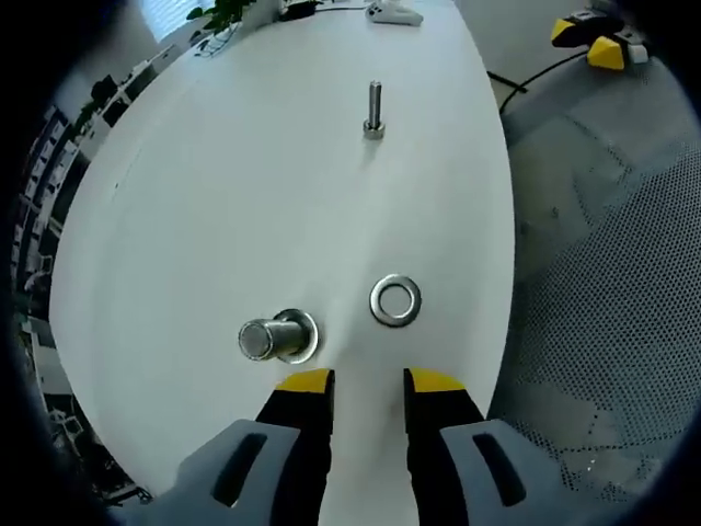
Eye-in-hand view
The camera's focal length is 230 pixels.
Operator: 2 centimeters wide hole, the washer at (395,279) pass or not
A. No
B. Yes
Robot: A.
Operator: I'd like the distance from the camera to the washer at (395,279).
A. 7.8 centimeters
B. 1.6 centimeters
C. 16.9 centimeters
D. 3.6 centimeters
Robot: C.
